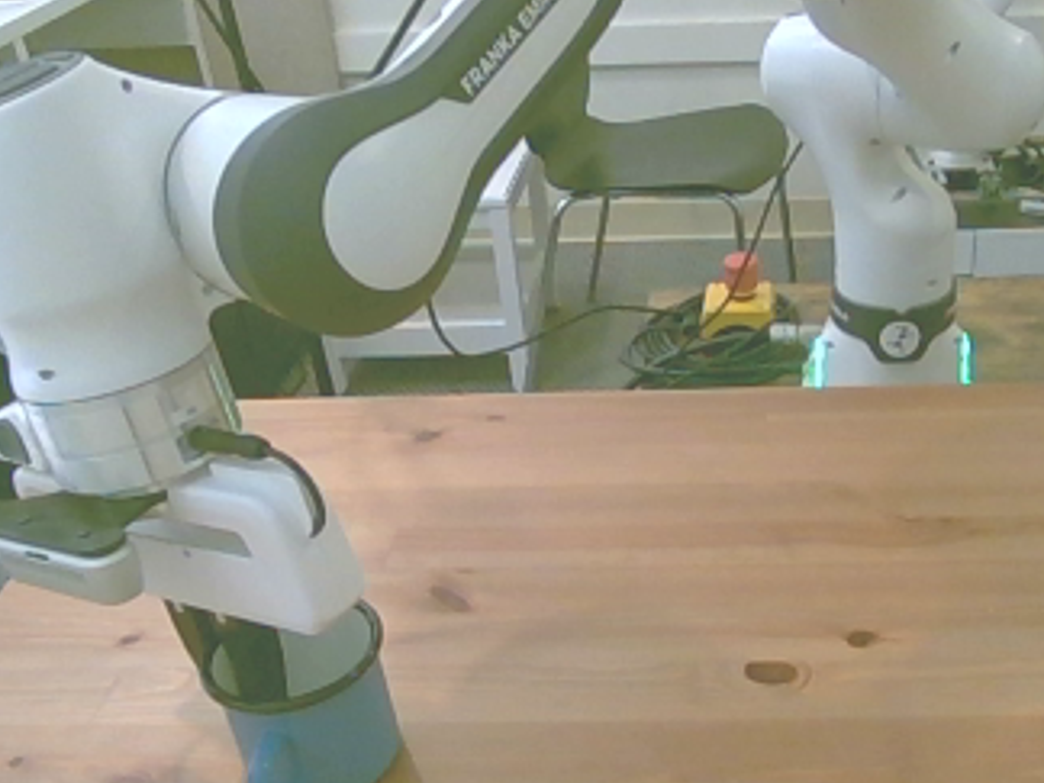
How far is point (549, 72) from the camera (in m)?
0.583
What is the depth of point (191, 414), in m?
0.564
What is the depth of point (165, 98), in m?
0.547
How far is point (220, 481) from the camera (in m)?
0.558
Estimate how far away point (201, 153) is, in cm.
53.7
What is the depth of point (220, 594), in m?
0.599
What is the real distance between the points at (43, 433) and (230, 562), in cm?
9.7
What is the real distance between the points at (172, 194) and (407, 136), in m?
0.117
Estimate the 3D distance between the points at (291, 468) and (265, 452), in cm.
1.4
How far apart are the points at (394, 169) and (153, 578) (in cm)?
25.7
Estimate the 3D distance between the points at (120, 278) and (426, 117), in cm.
14.5
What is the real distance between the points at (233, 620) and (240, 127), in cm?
24.0
